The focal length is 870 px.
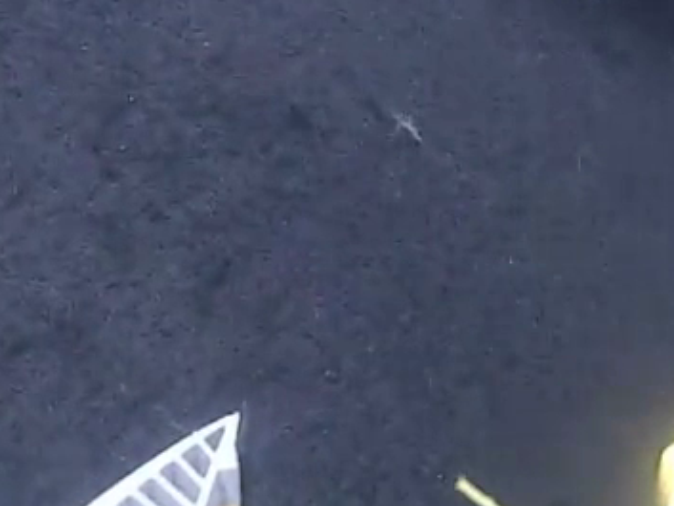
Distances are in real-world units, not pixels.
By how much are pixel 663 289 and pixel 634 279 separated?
0.011 meters

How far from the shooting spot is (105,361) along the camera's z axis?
0.229 meters

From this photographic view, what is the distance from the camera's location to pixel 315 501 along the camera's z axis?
0.229m

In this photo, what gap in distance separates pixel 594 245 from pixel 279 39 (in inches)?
5.13

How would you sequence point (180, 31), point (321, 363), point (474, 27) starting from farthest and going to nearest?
point (474, 27), point (180, 31), point (321, 363)

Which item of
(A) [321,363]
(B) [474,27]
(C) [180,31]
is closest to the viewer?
(A) [321,363]

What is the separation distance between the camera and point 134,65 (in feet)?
0.905

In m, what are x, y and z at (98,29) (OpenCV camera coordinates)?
(-0.075, -0.070, 0.278)

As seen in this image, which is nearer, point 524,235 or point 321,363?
point 321,363

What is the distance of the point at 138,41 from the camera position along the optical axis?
0.921 ft

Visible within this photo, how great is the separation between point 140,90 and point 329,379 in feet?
0.353

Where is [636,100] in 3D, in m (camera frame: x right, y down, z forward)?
(0.119, -0.060, 0.347)

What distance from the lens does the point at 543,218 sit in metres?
0.302

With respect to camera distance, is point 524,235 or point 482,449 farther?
point 524,235

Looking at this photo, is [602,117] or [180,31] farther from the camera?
[602,117]

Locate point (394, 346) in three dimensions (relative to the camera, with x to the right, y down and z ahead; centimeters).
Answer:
(1.7, 2.8, 25.9)

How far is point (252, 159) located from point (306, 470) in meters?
0.099

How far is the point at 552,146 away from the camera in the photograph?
32.0 centimetres

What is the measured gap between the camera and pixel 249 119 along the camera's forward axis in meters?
0.280

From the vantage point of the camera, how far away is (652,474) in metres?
0.266

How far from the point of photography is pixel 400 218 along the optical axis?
0.923 feet

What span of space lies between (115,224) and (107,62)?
0.058 metres

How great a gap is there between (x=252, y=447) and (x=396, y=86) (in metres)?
0.141
